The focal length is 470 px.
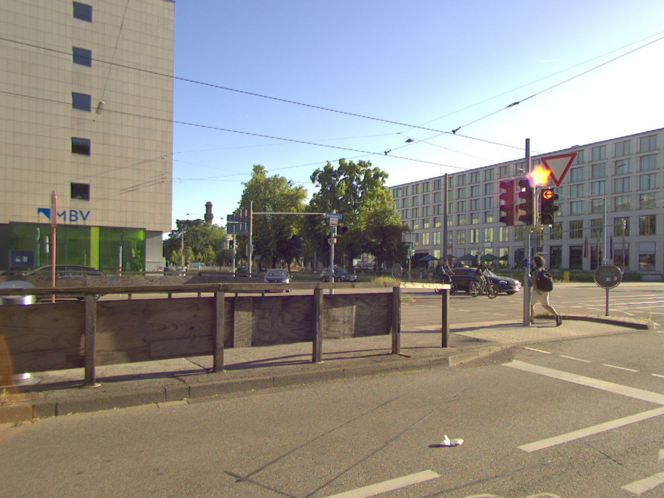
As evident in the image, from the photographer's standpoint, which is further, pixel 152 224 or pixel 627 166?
pixel 627 166

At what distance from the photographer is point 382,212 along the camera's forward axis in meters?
58.5

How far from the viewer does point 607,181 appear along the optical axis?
81.8m

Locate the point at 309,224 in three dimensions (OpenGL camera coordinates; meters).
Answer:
(-3.48, 3.50, -70.73)

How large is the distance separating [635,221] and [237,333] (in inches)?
3471

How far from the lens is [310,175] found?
67706 millimetres

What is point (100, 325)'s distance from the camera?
16.5 feet

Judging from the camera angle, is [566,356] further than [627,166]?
No

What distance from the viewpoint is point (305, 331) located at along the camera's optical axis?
21.2ft

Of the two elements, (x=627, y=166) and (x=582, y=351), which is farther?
(x=627, y=166)

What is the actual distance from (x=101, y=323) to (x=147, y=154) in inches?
1422

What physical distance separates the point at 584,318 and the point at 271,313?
9.60 metres

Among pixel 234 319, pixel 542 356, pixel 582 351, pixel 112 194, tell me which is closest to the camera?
pixel 234 319

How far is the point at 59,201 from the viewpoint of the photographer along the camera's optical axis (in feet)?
113

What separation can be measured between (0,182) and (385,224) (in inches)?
1618

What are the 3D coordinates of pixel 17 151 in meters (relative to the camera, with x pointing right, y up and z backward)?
(-22.65, 6.70, -33.08)

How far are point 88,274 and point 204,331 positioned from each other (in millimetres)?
12397

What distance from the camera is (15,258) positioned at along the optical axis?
2892 centimetres

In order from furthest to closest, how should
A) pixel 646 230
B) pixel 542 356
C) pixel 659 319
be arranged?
pixel 646 230 → pixel 659 319 → pixel 542 356

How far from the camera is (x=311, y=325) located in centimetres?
641

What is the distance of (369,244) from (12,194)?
39.6 metres

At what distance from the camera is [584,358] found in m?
7.66

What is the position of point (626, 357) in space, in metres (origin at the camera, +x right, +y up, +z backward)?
(4.79, -1.72, -7.80)
